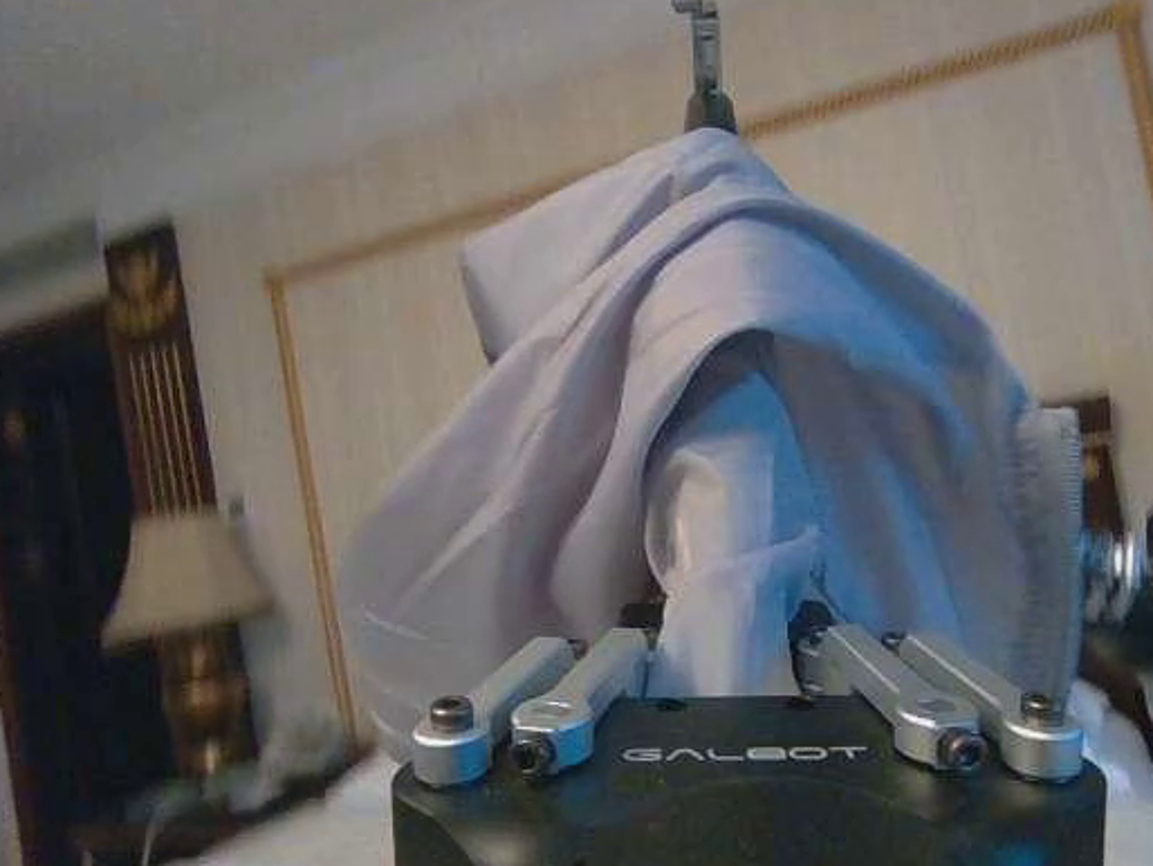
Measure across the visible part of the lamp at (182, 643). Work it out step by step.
Physical span ≈ 63.7 cm
Edge pixels: (172, 734), (199, 509)
Apparent span = √((199 − 172)² + (734 − 509)²) = 227 px
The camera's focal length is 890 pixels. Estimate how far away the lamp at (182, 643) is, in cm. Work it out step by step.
Distance from the camera = focal length × physical span / apparent span = 890 × 63.7 / 227 = 249.7 cm
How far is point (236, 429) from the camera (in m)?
2.732
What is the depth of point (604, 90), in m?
2.279
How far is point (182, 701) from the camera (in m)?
2.429
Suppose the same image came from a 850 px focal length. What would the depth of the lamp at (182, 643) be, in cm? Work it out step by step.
Distance from the camera = focal length × physical span / apparent span = 850 × 63.7 / 227 = 238.5 cm
